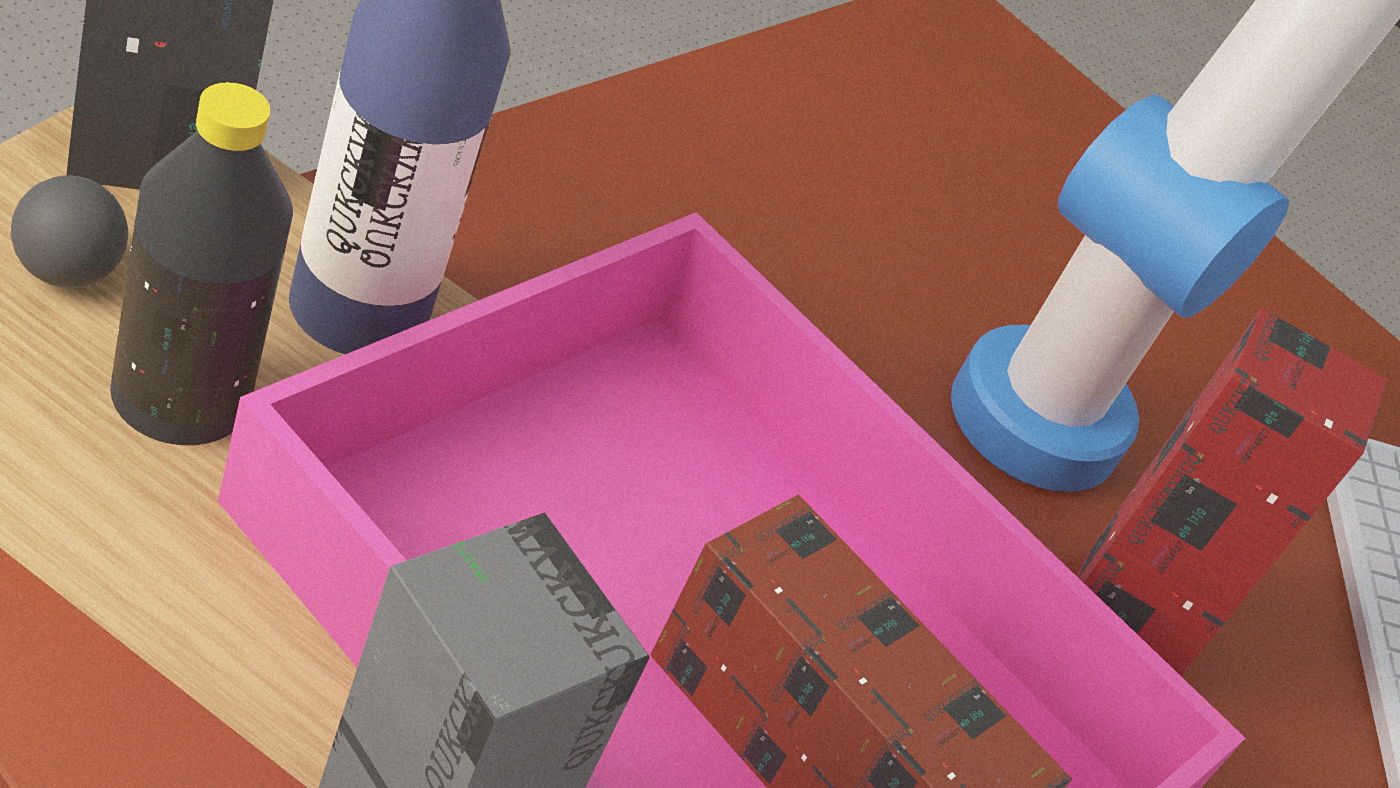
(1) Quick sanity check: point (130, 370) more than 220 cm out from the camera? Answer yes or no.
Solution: no
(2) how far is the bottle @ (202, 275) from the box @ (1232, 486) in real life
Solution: about 49.9 cm
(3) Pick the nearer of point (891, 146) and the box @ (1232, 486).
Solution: the box @ (1232, 486)
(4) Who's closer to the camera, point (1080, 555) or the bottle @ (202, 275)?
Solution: the bottle @ (202, 275)
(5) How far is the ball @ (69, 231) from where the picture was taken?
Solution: about 97.2 cm
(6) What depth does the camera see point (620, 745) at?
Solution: about 92.1 cm
